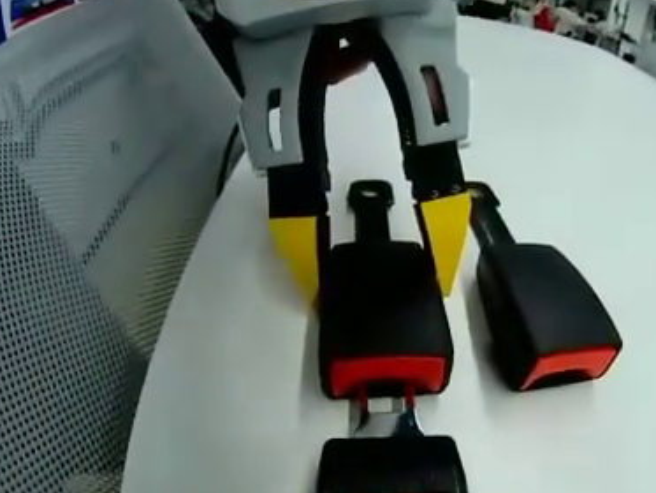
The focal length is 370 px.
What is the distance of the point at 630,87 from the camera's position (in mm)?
645

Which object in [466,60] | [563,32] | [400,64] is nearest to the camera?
[400,64]

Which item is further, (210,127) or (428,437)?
(210,127)

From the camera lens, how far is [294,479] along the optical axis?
0.124m

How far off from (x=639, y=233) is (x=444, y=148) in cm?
20.7

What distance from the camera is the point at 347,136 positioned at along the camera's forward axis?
33.1cm

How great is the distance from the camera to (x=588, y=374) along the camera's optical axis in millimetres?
130

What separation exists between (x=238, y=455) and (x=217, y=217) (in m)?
0.165

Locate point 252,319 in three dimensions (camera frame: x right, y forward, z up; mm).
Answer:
(-39, 185, -36)

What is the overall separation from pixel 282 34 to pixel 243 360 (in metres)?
0.147

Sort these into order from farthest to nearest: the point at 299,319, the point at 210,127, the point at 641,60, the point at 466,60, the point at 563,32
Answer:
the point at 563,32 → the point at 641,60 → the point at 466,60 → the point at 210,127 → the point at 299,319

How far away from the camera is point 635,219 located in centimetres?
23.4

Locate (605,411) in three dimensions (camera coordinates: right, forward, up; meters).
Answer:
(0.130, 0.126, -0.071)

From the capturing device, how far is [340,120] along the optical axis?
1.183ft

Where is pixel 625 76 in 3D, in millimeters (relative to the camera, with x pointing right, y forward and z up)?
(814, 754, 567)

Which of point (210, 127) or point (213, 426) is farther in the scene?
point (210, 127)

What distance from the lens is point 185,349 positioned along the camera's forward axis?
0.175m

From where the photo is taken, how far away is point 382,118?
14.15 inches

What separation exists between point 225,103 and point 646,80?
4.303ft

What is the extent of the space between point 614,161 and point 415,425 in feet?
1.211

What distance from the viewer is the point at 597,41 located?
3.299 meters

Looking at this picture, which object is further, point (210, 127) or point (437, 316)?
point (210, 127)

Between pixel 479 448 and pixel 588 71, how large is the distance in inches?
37.02
